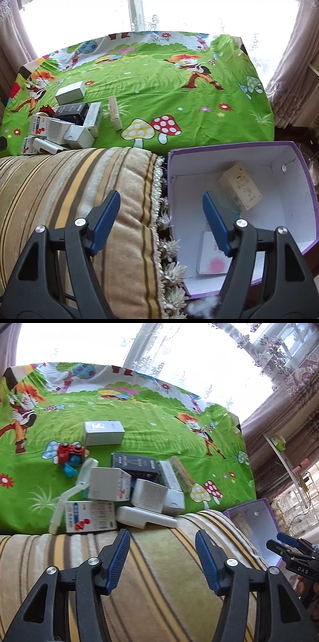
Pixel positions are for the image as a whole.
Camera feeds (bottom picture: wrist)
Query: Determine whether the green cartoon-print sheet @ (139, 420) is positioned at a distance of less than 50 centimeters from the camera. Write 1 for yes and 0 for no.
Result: 1
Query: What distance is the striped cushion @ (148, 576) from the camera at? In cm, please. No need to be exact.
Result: 13 centimeters
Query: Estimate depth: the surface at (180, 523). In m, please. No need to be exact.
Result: 0.22 meters
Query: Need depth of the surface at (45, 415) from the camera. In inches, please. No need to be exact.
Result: 11 inches
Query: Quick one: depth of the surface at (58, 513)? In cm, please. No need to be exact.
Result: 18 centimeters
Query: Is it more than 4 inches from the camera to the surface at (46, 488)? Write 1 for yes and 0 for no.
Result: 1
